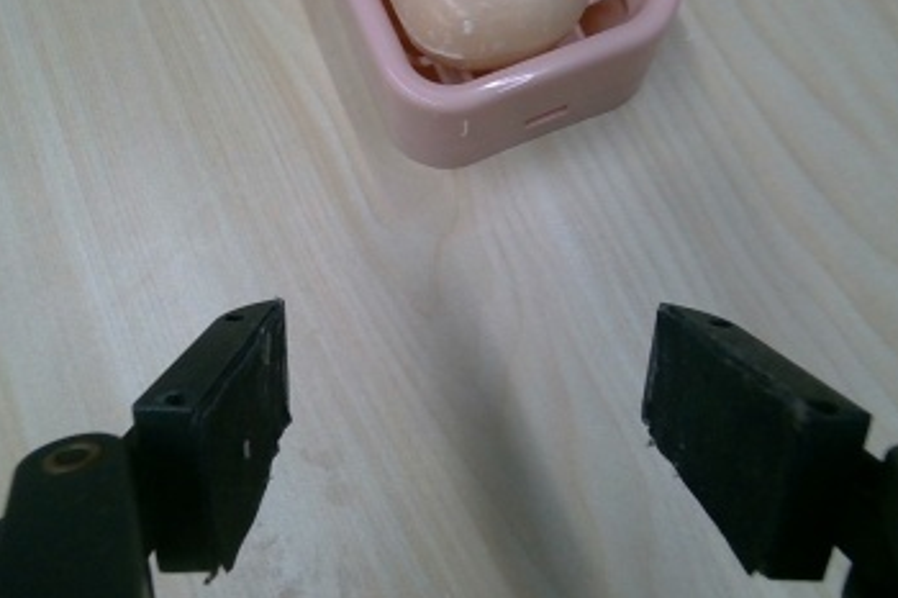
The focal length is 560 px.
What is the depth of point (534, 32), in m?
0.142
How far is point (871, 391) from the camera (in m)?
0.156
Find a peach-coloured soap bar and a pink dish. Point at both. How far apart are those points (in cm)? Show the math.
Peach-coloured soap bar: at (478, 29), depth ≈ 14.1 cm
Pink dish: at (460, 114), depth ≈ 14.5 cm
Difference in the image plane ≈ 2.1 cm
Depth difference = 14.5 − 14.1 = 0.4 cm
Straight-line distance = √(difference in the image plane² + depth difference²) = √(2.1² + 0.4²) = 2.1 cm
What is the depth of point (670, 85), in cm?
17.6
